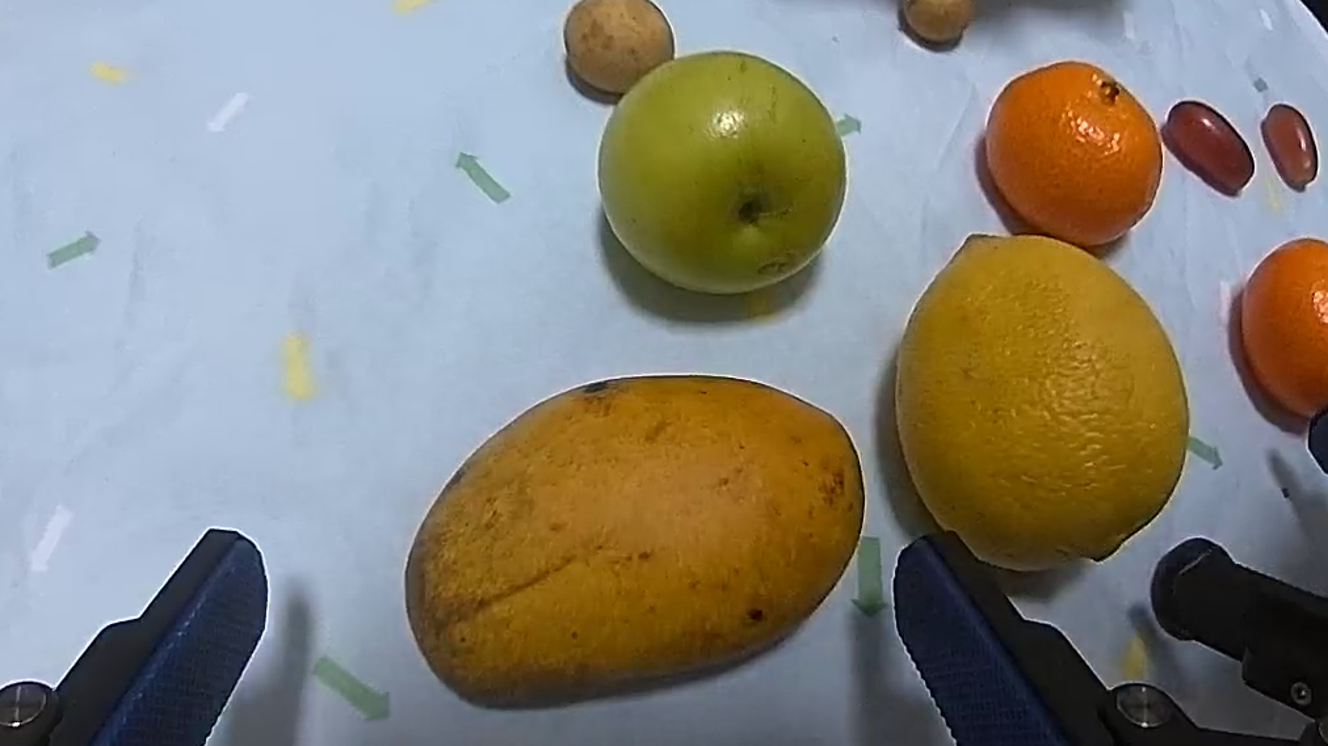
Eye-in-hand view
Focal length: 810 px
Query: To reach the light blue cloth @ (x=198, y=265), which vertical direction in the picture must the mango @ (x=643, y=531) travel?
(1) up
(2) down
Result: 1
Query: Camera-relative depth: does the light blue cloth @ (x=198, y=265) move closer or farther to get to the mango?
(1) closer
(2) farther
Result: 1
Query: Quick check: is the mango less than 3.1 cm wide?
(1) No
(2) Yes
Result: 1
Query: Horizontally speaking, does the light blue cloth @ (x=198, y=265) need to move left or right to be in the middle of the image?
(1) left
(2) right
Result: 2
